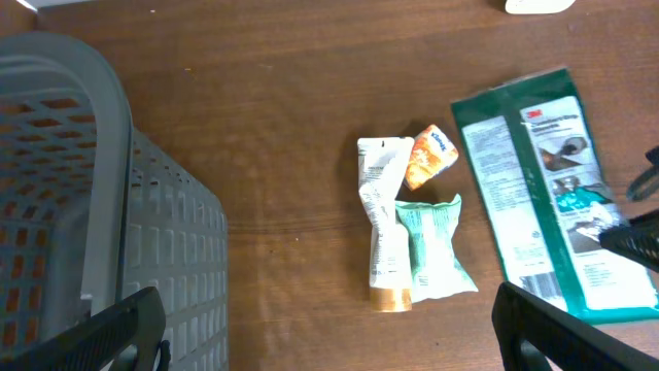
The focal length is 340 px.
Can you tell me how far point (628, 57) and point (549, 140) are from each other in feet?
0.587

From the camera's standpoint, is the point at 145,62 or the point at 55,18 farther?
the point at 55,18

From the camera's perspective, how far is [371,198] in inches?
15.61

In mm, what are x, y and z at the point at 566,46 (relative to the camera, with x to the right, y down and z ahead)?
(329, -194, 462)

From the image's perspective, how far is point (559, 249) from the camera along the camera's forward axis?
15.69 inches

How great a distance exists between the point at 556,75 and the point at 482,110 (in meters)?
0.114

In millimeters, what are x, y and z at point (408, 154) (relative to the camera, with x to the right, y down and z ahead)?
(91, -38, 395)

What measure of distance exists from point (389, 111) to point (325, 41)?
0.146m

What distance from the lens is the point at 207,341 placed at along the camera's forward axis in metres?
0.335

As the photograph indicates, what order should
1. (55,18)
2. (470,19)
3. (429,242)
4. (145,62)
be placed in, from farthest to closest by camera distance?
(55,18) → (145,62) → (470,19) → (429,242)

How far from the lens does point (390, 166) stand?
396mm

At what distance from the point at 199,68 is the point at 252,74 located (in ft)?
0.280

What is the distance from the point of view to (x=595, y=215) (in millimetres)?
396

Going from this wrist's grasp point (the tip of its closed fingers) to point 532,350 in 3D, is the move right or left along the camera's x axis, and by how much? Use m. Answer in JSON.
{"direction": "right", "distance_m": 0.049}

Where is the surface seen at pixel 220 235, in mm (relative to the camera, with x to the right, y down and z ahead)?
(-138, 62, 418)

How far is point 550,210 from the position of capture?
16.08 inches

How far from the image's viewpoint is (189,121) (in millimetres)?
487

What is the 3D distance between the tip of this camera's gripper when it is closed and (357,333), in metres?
0.347

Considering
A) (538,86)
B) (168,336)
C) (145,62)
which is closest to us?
(168,336)

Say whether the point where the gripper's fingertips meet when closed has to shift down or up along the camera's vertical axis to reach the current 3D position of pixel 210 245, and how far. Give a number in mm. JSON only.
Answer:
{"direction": "down", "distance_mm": 33}

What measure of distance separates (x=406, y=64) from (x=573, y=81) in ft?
0.741

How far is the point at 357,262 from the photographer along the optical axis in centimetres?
42.5

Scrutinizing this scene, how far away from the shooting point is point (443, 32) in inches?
19.01

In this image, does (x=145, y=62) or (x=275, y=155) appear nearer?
(x=275, y=155)

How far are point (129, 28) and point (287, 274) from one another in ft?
1.526

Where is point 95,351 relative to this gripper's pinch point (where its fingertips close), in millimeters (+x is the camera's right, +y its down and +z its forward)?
(-48, 1, -27)

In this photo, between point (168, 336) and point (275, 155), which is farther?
point (275, 155)
